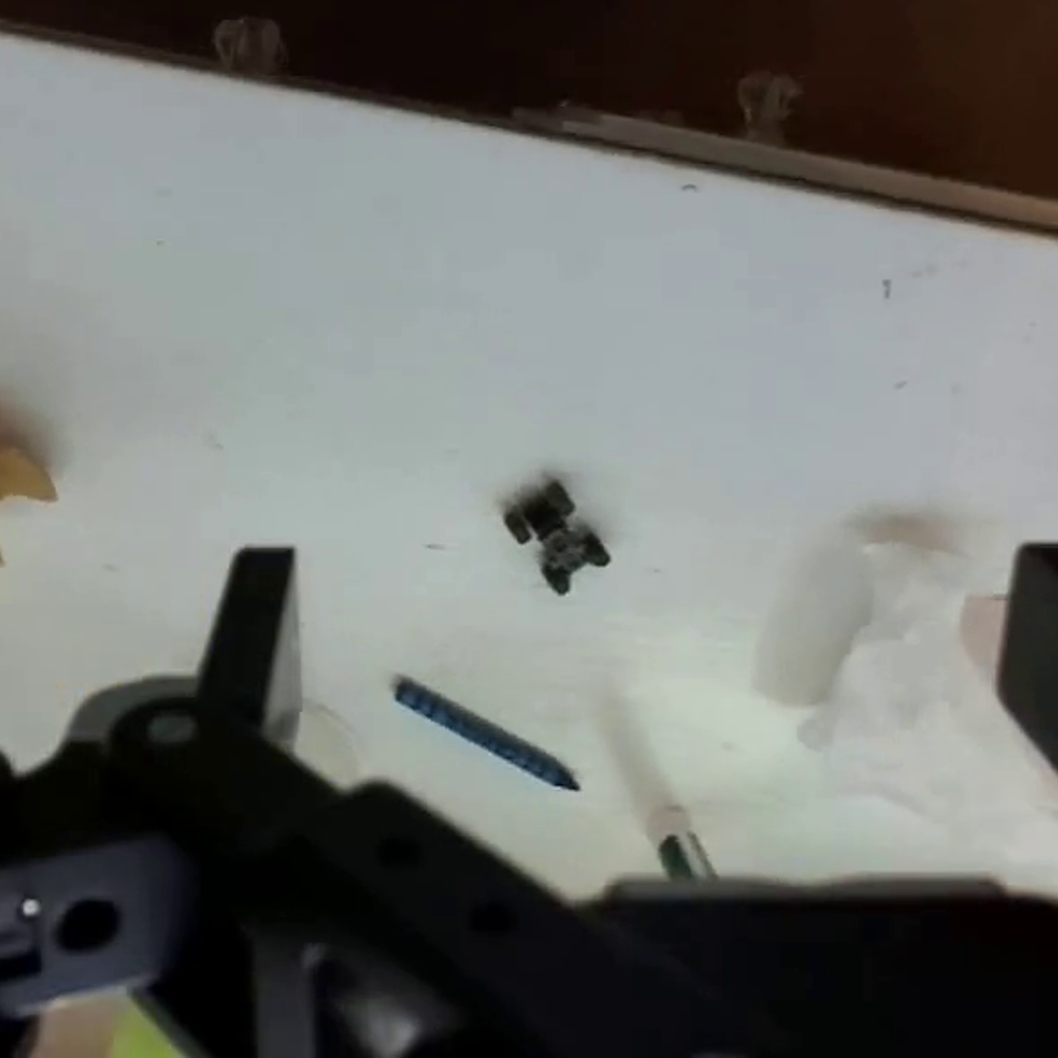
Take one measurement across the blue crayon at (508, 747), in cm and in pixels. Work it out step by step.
Real span ≈ 8.6 cm
Endpoints: (393, 685), (580, 786)
Apparent span = √((580 - 393)² + (786 - 685)²) = 213 px
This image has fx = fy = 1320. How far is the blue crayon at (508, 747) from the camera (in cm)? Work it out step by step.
Distance = focal length · real span / apparent span = 1320 · 8.6 / 213 = 53.3 cm
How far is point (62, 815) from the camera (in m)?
0.111
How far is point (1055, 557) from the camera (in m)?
0.151
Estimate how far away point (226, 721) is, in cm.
11.7
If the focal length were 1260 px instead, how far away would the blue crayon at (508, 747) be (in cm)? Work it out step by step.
Distance = focal length · real span / apparent span = 1260 · 8.6 / 213 = 50.9 cm
